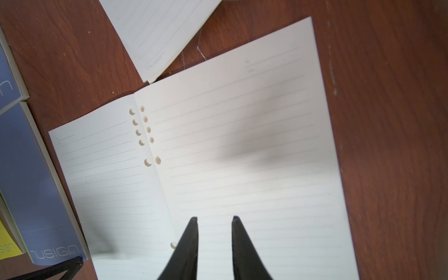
Q1. If you stood in front of the camera, facing it, which way, left or right, would you turn your head to look straight at the page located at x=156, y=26?
A1. right

Q2. From the camera's view, does the page add to the count of things on the gripper's left side?
A2. yes

